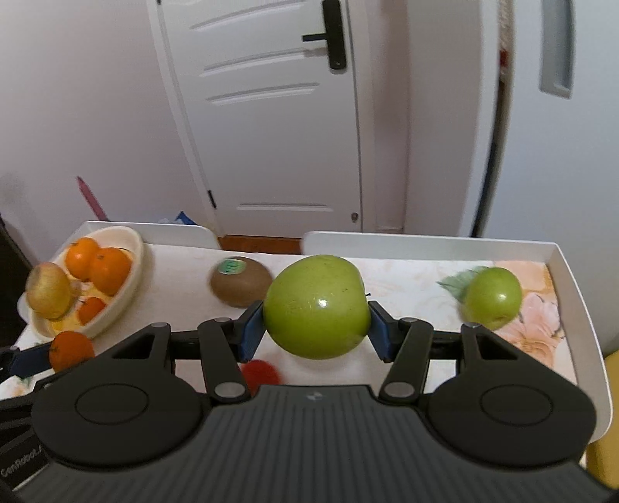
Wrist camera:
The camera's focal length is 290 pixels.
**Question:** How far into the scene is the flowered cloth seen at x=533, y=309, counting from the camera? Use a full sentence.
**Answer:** Looking through the camera, the flowered cloth seen at x=533, y=309 is about 20.5cm away.

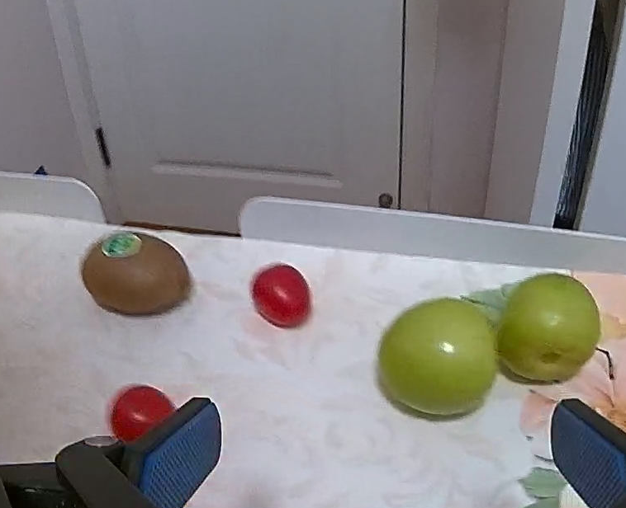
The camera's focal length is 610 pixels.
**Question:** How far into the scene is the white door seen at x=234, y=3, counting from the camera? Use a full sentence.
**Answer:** Looking through the camera, the white door seen at x=234, y=3 is about 115.4cm away.

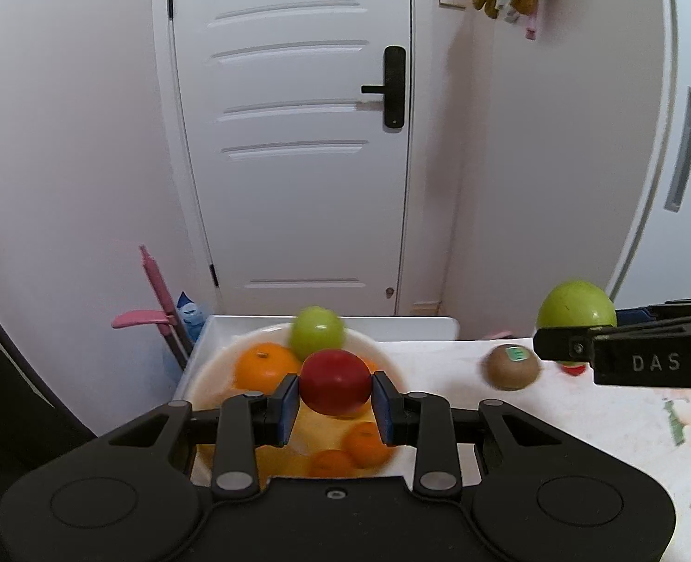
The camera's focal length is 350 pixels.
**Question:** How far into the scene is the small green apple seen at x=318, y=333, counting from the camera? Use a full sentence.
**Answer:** Looking through the camera, the small green apple seen at x=318, y=333 is about 29.4cm away.

